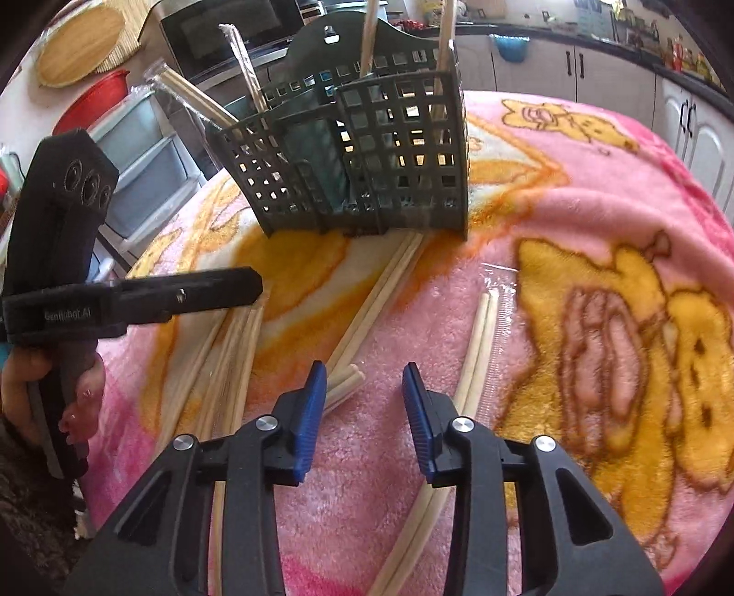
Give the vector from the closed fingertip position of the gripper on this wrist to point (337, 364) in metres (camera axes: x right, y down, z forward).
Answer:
(-0.015, -0.005, 0.011)

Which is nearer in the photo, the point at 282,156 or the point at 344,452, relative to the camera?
the point at 344,452

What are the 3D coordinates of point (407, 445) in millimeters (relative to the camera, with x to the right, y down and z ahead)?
(18, 61, 109)

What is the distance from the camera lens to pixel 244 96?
177 millimetres

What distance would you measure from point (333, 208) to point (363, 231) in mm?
28

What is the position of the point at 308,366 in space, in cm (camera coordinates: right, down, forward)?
(-3.0, 3.5, 14.6)

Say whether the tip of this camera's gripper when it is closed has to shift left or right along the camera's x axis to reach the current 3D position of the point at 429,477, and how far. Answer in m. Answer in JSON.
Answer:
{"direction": "right", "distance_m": 0.017}

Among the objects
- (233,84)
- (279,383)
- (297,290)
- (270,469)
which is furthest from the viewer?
(233,84)

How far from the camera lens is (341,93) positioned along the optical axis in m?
0.117

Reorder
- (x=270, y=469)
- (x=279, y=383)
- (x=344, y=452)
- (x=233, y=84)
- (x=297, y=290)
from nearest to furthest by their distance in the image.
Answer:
1. (x=270, y=469)
2. (x=344, y=452)
3. (x=279, y=383)
4. (x=297, y=290)
5. (x=233, y=84)

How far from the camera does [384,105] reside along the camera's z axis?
119mm

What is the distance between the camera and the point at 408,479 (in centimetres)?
9.9

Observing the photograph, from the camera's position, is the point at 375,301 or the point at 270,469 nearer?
the point at 270,469

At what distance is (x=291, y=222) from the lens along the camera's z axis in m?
0.221

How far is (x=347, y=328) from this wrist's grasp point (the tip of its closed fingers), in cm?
3.5

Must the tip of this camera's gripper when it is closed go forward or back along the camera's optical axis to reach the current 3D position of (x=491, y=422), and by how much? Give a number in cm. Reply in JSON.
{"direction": "back", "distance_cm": 2.6}

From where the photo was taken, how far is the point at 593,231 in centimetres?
14.1

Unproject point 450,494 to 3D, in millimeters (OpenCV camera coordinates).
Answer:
(35, 77, 90)

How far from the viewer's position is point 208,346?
0.175 meters

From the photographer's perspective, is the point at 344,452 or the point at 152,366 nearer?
the point at 344,452

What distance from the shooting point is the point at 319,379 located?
0.353ft

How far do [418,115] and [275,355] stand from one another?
154mm

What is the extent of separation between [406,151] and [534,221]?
100 millimetres

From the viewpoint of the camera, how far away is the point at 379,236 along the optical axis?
0.193m

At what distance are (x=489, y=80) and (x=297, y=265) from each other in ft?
4.736

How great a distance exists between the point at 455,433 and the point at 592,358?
9.0 cm

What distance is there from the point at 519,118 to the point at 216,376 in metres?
0.441
